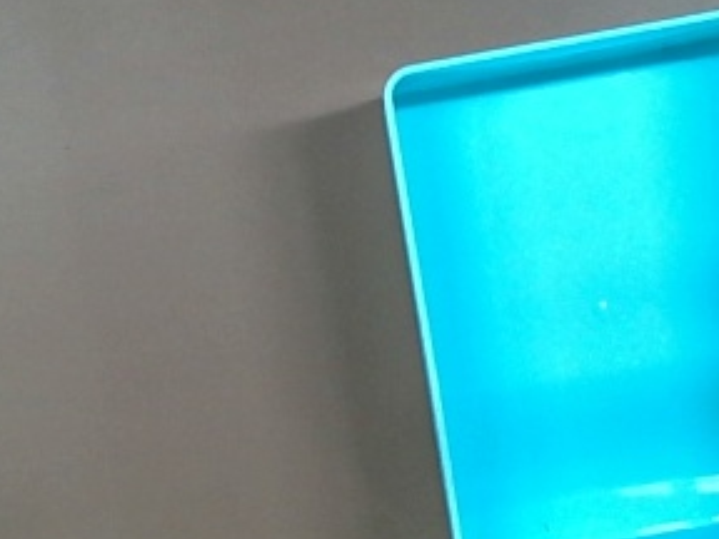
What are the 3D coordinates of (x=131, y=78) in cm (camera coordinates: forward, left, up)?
(55.7, 13.5, 11.3)

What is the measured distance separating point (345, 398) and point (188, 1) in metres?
0.255

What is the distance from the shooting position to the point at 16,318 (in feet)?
1.878

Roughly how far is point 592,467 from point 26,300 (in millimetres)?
363

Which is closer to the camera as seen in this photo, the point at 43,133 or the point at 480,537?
the point at 43,133

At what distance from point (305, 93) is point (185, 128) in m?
0.074

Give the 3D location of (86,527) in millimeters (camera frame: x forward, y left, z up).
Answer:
(595, 172, -162)

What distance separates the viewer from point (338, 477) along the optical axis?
0.602 metres

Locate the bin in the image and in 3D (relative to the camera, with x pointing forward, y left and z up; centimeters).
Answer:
[657,310], at (60.0, -17.8, -2.4)

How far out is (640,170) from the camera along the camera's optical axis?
586 millimetres

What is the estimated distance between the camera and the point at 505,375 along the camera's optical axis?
0.600 metres

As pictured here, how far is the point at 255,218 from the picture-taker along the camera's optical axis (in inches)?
22.62

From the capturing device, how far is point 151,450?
23.25 inches

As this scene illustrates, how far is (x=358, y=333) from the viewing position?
590mm

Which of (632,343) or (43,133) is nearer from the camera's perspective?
(43,133)

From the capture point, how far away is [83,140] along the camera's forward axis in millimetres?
560

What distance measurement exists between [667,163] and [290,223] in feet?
0.738
